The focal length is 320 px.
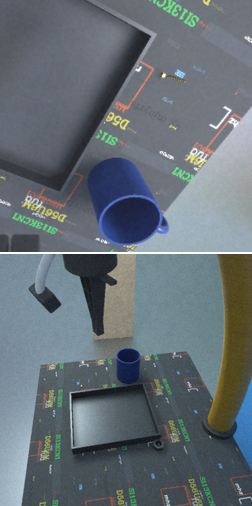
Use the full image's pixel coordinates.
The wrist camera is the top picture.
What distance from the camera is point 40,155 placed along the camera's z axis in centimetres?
40.8

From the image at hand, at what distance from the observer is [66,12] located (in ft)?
1.149

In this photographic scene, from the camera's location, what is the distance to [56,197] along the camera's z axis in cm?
44.3

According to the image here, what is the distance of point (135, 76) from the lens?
404 mm

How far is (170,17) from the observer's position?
15.31 inches

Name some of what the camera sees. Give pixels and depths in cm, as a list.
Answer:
- bolt [172,77]: 41.2 cm
- mug [125,214]: 44.2 cm
- tray [31,73]: 36.4 cm

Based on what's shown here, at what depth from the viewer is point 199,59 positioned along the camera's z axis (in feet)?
1.372
